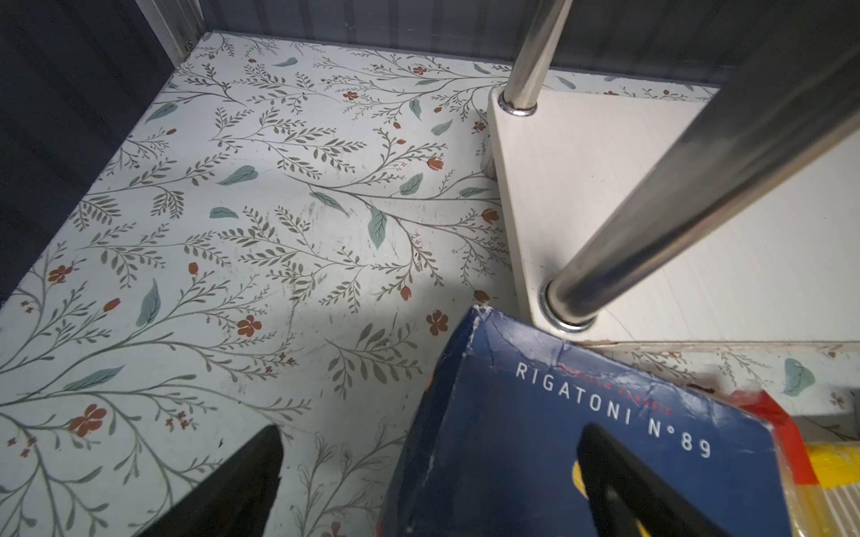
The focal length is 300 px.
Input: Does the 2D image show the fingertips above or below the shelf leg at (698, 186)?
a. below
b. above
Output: a
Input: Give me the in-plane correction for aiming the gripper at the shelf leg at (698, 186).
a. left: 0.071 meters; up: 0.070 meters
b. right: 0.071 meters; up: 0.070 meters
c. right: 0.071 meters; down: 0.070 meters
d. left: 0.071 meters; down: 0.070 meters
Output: b
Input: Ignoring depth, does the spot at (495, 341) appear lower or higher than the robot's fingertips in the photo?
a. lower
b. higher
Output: b
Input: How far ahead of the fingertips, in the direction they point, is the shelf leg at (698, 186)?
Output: 0.018 meters
